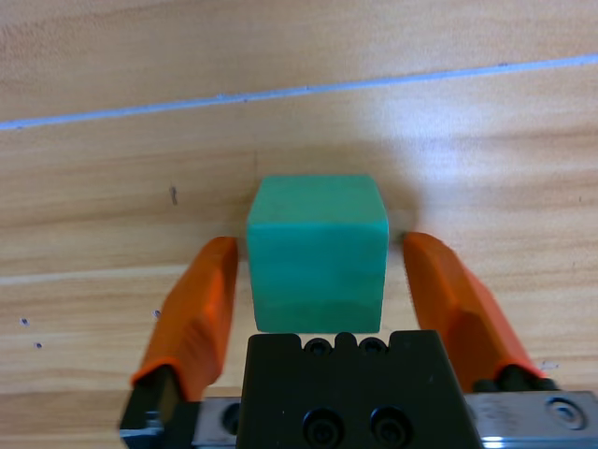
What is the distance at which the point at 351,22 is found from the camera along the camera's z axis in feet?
0.374

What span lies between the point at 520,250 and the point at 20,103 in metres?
0.199

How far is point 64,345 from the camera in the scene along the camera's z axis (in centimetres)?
18.7

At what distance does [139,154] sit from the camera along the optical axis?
5.42 inches

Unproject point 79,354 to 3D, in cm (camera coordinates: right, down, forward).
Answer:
(-11.4, 6.7, 19.0)

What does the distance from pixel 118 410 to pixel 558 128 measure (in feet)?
0.829

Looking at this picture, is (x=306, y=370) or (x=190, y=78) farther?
(x=190, y=78)

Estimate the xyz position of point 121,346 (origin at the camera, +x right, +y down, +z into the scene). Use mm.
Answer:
(-90, 61, 186)

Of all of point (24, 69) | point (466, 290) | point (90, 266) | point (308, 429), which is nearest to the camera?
point (308, 429)

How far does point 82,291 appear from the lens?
170mm

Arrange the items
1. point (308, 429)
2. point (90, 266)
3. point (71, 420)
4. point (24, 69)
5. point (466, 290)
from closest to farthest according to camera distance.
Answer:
point (308, 429)
point (466, 290)
point (24, 69)
point (90, 266)
point (71, 420)

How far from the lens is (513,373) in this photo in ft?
0.272

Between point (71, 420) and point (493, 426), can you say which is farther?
point (71, 420)

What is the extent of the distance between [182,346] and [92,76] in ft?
0.320

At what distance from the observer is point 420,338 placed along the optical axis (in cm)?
7.7

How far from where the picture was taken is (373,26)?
0.114m

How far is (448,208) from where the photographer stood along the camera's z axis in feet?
0.464

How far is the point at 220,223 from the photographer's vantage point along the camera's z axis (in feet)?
0.491

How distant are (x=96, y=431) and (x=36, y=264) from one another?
0.399 ft

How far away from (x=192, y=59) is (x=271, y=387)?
0.105 meters

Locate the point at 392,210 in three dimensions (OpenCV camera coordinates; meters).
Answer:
(0.037, -0.007, 0.143)

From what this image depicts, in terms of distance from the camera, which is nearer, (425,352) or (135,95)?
(425,352)

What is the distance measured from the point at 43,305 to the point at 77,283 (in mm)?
25
